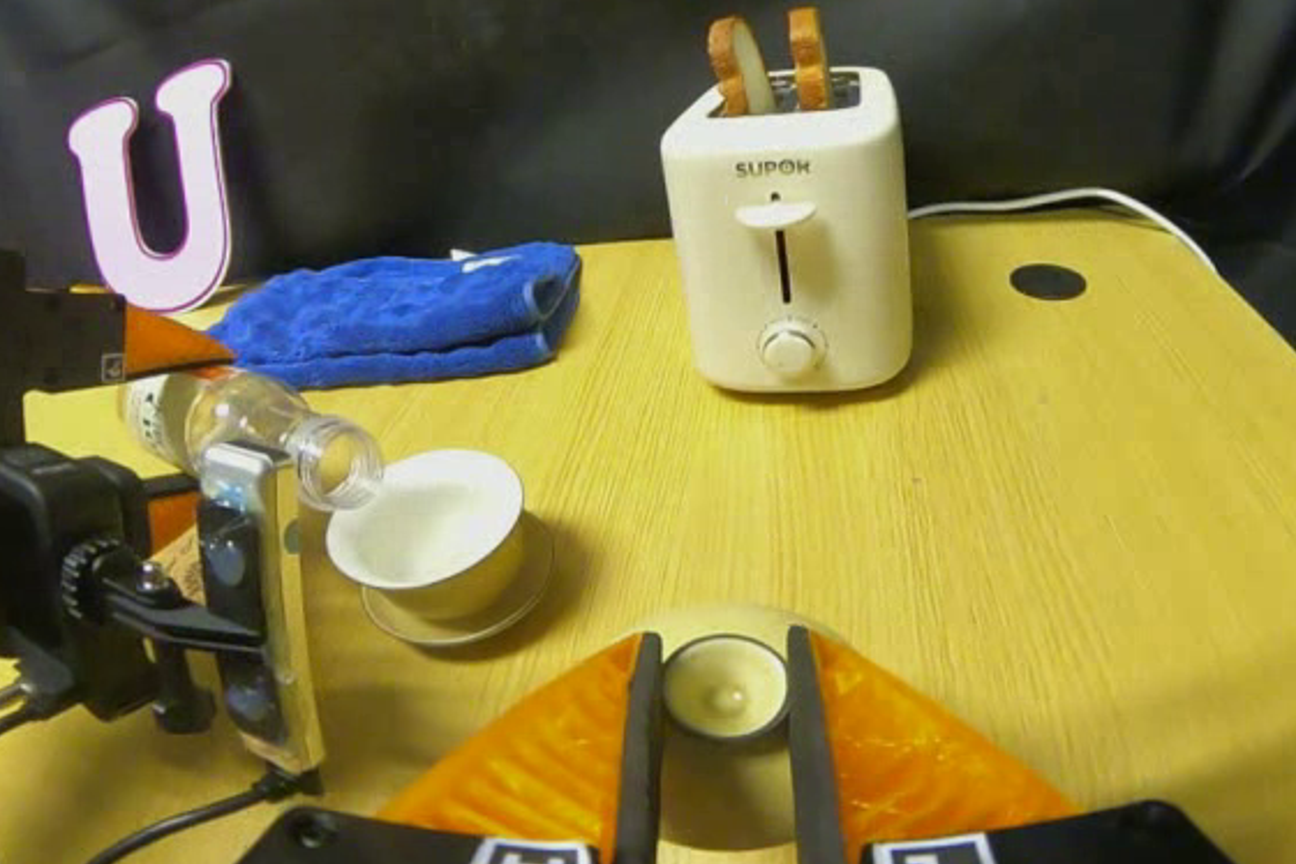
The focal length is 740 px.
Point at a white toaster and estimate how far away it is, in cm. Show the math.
Pixel: (784, 176)
Endpoints: (676, 245), (906, 220)
Size in the image = √((906 − 676)² + (245 − 220)²) = 231 px
Real size ≈ 11.7 cm
Distance = focal length × real size ÷ size in the image = 740 × 11.7 ÷ 231 = 37.5 cm
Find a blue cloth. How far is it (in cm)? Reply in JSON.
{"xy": [373, 319], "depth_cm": 52.4}
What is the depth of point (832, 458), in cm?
36.5
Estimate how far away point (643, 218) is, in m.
0.654
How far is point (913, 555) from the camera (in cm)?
29.6
